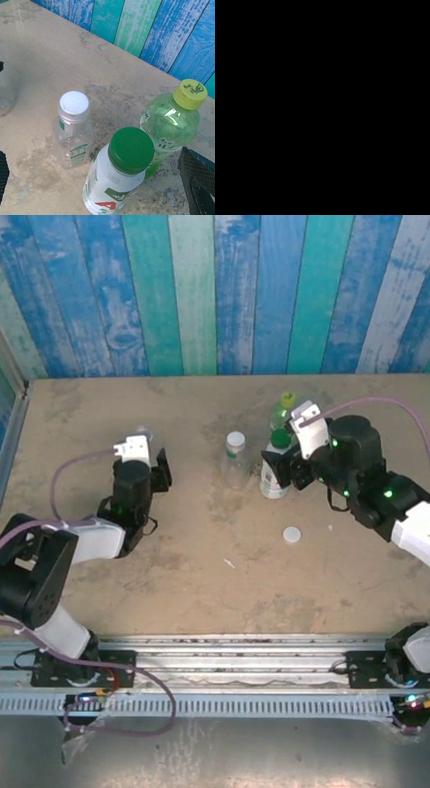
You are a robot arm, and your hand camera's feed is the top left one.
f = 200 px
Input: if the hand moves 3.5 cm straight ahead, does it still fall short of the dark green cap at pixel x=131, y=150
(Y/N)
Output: Y
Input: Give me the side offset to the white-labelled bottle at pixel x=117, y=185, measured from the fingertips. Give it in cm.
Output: 2.5 cm to the right
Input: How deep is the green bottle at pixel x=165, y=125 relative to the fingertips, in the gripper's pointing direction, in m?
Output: 0.113 m
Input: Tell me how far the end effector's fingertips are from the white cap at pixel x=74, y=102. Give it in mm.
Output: 154 mm
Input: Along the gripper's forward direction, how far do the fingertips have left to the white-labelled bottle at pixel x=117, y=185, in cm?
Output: 5.9 cm
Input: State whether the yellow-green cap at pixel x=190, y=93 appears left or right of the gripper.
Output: right
